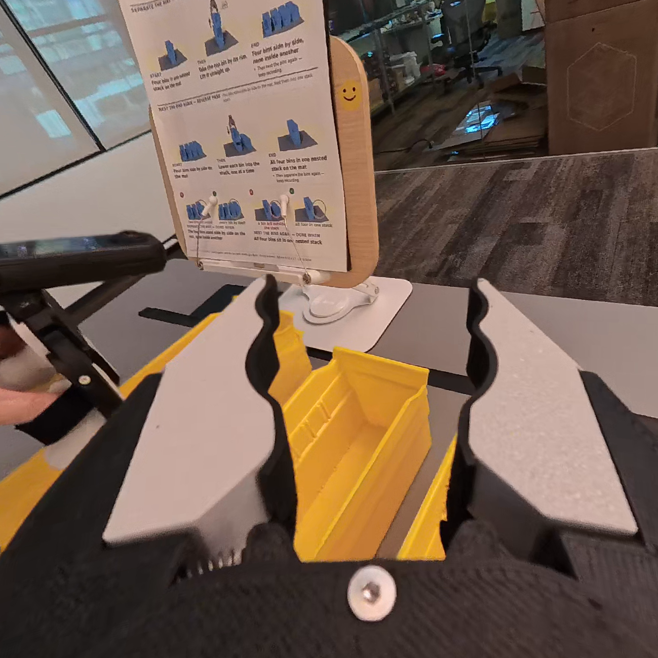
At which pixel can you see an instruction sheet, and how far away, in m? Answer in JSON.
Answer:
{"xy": [229, 60], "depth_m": 0.424}

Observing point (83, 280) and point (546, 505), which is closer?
point (546, 505)

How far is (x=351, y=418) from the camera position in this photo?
42.6 cm

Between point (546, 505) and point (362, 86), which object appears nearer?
point (546, 505)

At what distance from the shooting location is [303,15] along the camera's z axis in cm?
35.3

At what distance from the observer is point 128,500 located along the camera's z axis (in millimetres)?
71

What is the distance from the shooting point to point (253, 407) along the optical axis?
0.085 meters

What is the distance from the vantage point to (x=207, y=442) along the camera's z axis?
79mm

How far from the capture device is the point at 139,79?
3117 mm

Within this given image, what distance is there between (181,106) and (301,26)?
20.3 centimetres

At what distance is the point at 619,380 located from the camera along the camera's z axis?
37.3 centimetres

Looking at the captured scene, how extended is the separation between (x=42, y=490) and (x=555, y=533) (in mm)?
437

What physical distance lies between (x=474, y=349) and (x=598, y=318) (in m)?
0.435

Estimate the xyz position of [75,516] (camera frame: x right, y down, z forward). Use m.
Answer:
(-0.038, 0.028, 0.069)

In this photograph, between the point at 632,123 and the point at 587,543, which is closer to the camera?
the point at 587,543

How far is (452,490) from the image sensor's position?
27.5cm

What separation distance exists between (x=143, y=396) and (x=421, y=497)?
13.02 inches

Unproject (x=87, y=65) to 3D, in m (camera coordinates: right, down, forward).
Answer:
(-1.575, -1.774, 2.874)
